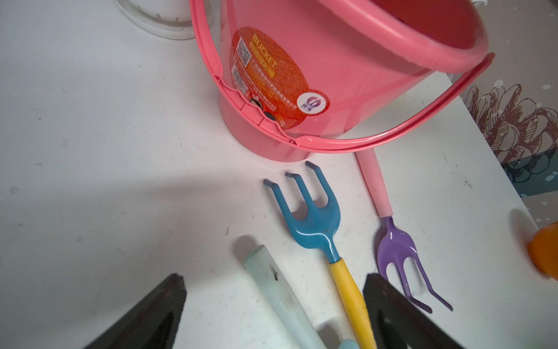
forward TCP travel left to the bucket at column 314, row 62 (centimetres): 6.6
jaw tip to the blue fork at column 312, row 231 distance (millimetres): 122
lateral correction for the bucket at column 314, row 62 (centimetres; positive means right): 2.3
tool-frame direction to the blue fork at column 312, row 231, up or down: down
